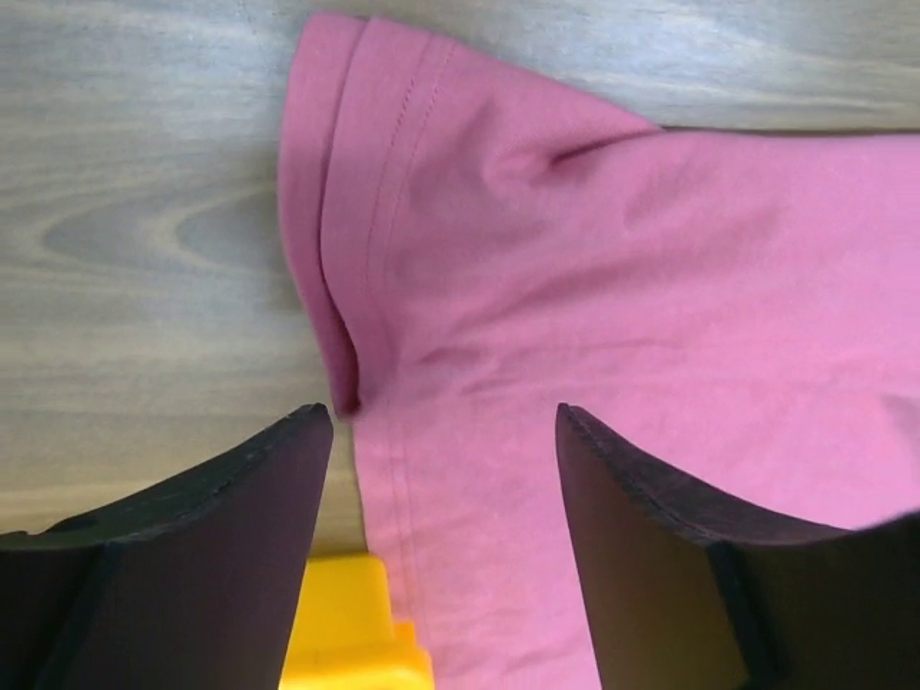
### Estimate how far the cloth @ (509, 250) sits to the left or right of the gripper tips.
Roughly 2.0 cm right for the cloth @ (509, 250).

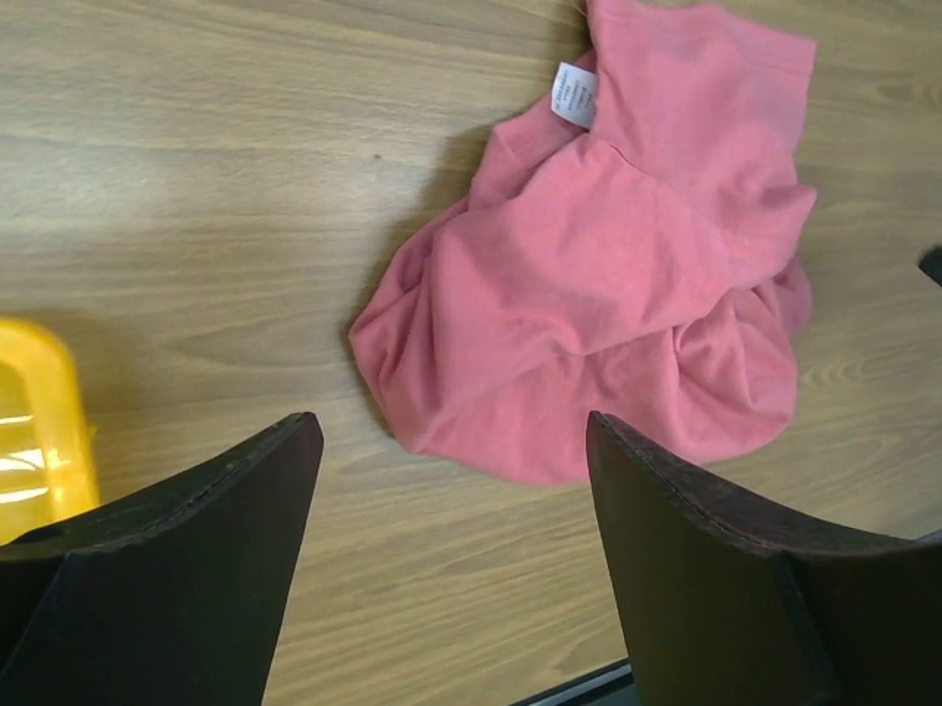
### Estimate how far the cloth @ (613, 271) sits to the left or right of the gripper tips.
Roughly 6.6 cm right for the cloth @ (613, 271).

